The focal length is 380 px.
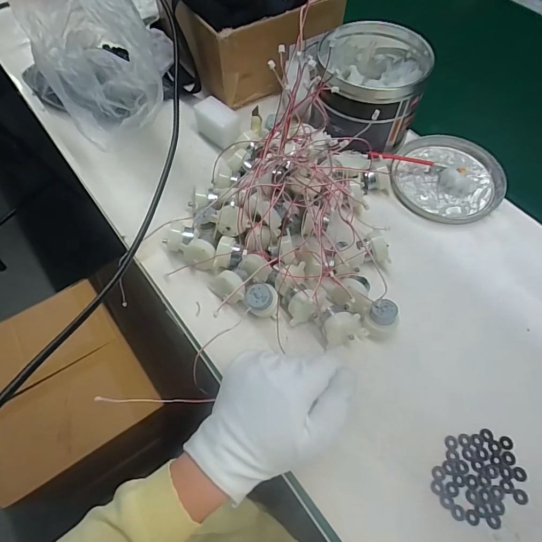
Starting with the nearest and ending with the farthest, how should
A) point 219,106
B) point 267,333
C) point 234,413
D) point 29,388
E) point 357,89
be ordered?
1. point 234,413
2. point 267,333
3. point 357,89
4. point 219,106
5. point 29,388

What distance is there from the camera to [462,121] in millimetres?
676

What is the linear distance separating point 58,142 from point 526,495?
0.618 m

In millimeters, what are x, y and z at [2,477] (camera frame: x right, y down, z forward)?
(-362, 279, 510)

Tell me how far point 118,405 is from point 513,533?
495mm

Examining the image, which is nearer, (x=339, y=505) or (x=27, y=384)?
(x=339, y=505)

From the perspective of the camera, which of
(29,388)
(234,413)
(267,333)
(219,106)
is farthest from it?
(29,388)

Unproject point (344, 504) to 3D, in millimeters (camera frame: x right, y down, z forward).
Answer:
(60, 189, 307)

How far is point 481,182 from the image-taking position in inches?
17.85

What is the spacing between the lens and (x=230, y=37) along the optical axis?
43.6cm

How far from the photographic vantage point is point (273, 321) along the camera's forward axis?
37.2 centimetres

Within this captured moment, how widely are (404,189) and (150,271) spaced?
309 millimetres

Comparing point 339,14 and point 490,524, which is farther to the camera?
point 339,14

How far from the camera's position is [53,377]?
0.580 m

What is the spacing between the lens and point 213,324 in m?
0.372

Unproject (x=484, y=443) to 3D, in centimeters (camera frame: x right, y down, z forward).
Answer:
(18.0, 14.5, 31.8)

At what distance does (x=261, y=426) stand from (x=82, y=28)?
1.909 ft

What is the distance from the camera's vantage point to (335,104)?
43.6cm

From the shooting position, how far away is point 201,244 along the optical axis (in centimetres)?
38.4

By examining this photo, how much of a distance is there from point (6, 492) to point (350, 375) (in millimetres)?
508

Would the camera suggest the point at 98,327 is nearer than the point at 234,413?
No

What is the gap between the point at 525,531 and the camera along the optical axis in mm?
287
